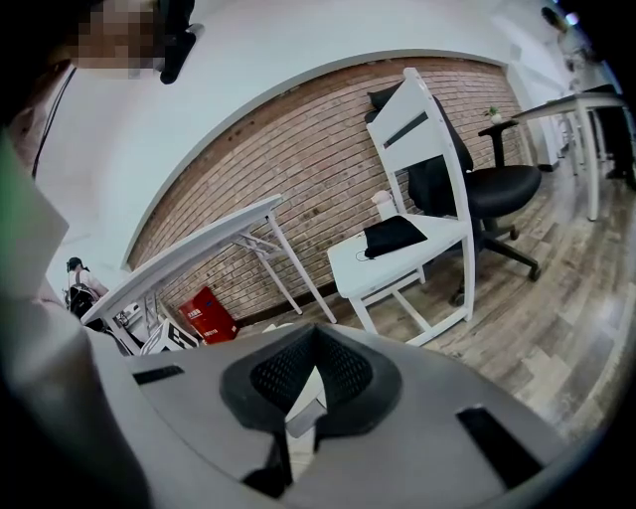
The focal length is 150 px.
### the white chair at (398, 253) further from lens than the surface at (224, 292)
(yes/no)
No.

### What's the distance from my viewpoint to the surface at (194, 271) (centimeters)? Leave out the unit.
111.6

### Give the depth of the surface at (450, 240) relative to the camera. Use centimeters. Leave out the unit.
30.1

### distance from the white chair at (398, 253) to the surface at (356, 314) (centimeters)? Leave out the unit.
56.5

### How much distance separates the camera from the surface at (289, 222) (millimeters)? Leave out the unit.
966

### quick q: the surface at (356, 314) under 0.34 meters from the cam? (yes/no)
No.

